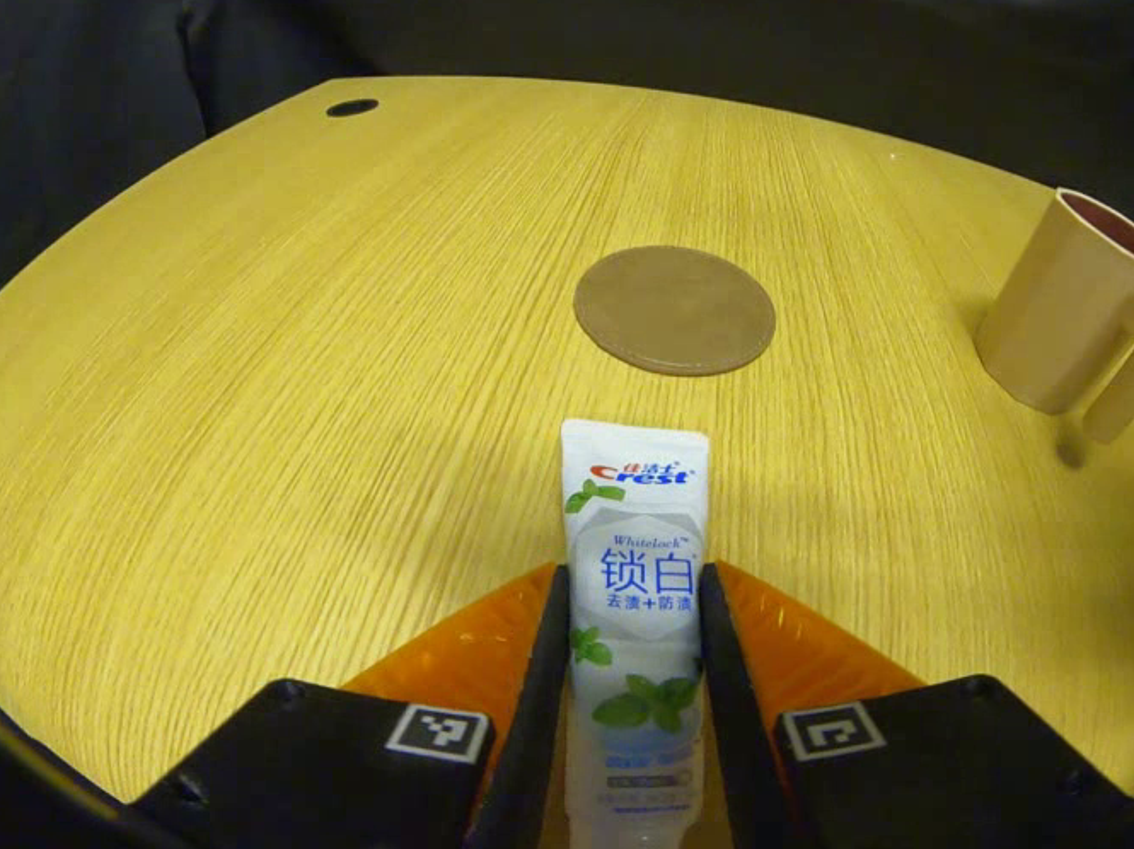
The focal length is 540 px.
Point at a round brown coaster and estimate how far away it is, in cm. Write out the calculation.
Pixel: (674, 311)
Opposite edges: (574, 291), (775, 331)
Apparent size = √((775 - 574)² + (331 - 291)²) = 205 px
Actual size ≈ 10.7 cm
Depth = focal length · actual size / apparent size = 540 · 10.7 / 205 = 28.2 cm
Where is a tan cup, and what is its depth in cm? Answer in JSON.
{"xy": [1080, 302], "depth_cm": 21.4}
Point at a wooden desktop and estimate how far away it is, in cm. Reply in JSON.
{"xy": [237, 379], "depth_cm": 21.0}
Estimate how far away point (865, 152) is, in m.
0.502
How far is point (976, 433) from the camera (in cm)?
23.7
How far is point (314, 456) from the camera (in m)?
0.188
